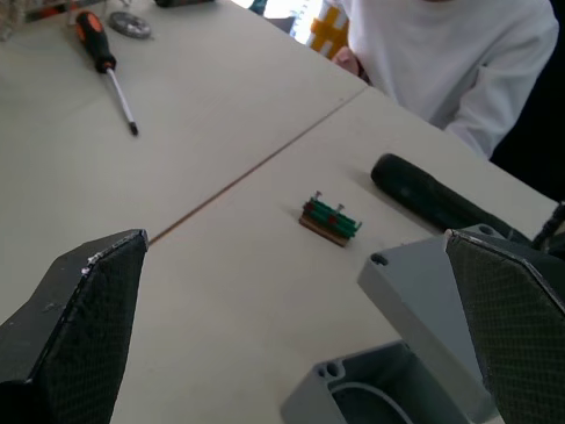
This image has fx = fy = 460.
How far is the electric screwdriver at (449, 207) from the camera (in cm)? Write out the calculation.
True span ≈ 3.8 cm
Edges: (437, 228), (458, 194)
Span in pixels = sqrt((458 - 437)^2 + (228 - 194)^2) = 40 px
Distance from the camera = focal length * true span / span in pixels = 460 * 3.8 / 40 = 43.7 cm
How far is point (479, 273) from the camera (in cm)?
9.1
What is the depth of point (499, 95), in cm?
82.4
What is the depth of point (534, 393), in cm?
7.1
